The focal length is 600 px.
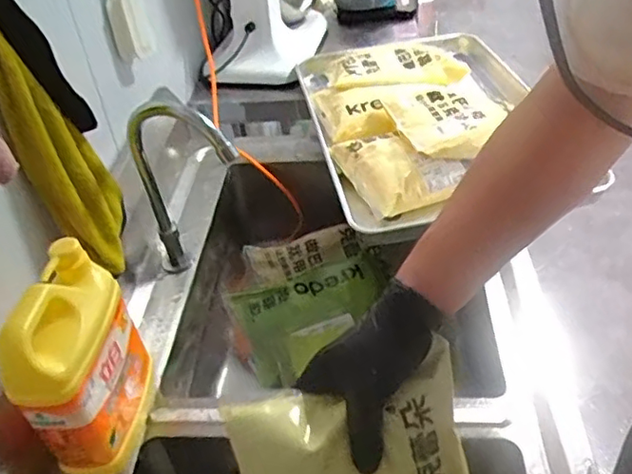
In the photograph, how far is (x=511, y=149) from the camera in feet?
1.581

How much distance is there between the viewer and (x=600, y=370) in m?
1.535

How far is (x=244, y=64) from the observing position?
125.5 cm

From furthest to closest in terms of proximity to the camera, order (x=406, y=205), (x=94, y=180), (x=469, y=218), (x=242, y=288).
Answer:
(x=242, y=288) > (x=406, y=205) > (x=94, y=180) > (x=469, y=218)

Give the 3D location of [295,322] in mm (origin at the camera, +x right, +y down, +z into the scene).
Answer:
(-33, 136, 954)

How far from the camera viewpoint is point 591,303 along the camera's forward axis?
5.169 ft

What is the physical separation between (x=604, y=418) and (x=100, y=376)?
129.7 cm

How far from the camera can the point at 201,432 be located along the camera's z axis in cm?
65.7

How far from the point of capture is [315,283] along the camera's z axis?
0.980 m

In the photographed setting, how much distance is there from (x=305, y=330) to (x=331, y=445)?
451 millimetres

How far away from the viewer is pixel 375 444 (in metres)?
0.518

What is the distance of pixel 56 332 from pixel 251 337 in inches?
17.13

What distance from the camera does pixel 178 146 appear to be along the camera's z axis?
1064mm

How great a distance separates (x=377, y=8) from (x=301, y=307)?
88.2 cm

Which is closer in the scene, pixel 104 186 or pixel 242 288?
pixel 104 186

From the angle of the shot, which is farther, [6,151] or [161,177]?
[161,177]

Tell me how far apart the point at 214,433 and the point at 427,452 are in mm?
267

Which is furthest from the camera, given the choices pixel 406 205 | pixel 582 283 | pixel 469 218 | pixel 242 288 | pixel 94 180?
pixel 582 283

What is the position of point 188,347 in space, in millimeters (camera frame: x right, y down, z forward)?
(-184, 159, 871)

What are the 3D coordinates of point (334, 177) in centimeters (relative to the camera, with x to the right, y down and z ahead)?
(2.9, -9.7, 96.8)

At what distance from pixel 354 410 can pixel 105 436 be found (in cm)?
25.5

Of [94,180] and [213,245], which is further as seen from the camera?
[213,245]

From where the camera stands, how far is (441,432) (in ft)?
1.603
